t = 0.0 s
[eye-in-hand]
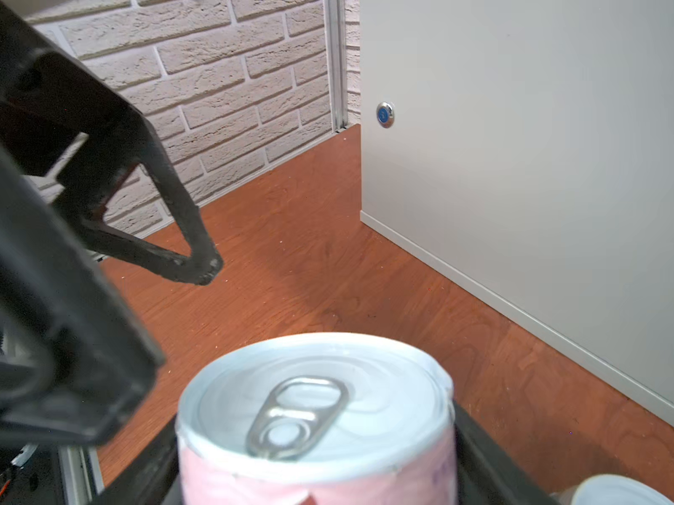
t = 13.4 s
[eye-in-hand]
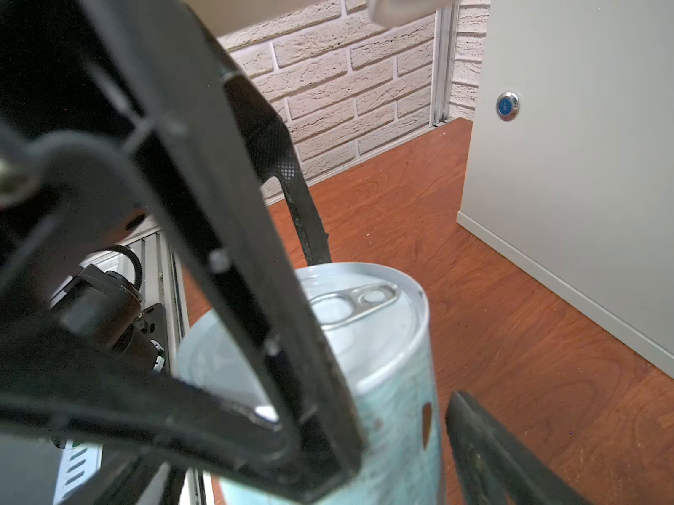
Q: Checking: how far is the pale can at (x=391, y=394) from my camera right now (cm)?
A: ~6.0 centimetres.
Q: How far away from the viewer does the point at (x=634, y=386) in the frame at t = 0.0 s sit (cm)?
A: ~27.2 centimetres.
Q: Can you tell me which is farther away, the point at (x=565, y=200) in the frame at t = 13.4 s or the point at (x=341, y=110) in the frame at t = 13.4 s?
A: The point at (x=341, y=110) in the frame at t = 13.4 s.
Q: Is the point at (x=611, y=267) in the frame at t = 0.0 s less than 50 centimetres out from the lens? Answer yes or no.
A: Yes.
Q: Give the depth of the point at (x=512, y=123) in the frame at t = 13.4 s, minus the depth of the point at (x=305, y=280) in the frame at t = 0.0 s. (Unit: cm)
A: -9.1 centimetres.
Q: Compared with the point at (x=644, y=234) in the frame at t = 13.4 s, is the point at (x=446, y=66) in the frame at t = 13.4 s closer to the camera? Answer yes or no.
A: No.
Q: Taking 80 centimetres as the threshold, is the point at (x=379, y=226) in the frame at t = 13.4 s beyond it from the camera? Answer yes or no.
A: No.
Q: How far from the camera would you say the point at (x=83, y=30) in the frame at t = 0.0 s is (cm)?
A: ~37.8 centimetres.
